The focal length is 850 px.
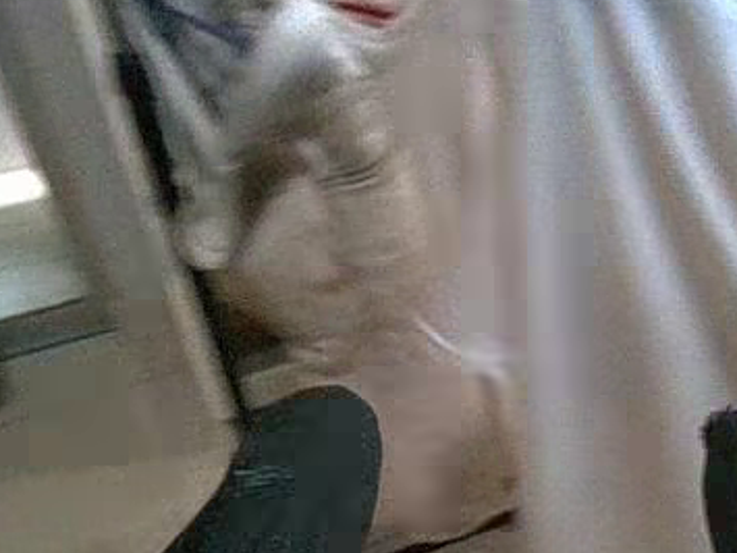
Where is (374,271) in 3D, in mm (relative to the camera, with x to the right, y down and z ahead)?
(6, -3, 654)

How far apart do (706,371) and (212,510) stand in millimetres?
371

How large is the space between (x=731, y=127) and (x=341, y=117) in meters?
0.302

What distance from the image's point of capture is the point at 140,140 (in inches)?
27.89

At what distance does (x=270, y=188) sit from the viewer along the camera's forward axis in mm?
675

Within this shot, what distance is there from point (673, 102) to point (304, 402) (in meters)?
0.297

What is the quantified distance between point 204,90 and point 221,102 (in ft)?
0.214

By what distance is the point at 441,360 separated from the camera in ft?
2.281

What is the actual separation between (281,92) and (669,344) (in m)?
0.323

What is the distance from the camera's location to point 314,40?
55.8 centimetres

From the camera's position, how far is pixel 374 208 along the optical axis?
2.047 ft

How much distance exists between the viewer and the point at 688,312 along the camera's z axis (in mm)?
386

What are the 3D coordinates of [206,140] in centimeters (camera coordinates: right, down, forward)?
(-11.7, -9.8, 65.2)

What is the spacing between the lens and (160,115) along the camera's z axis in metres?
0.693

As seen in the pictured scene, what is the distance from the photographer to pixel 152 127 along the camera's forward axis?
69.5cm

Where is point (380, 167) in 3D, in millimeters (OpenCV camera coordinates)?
(10, -75, 603)

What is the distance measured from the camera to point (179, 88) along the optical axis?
67.5cm
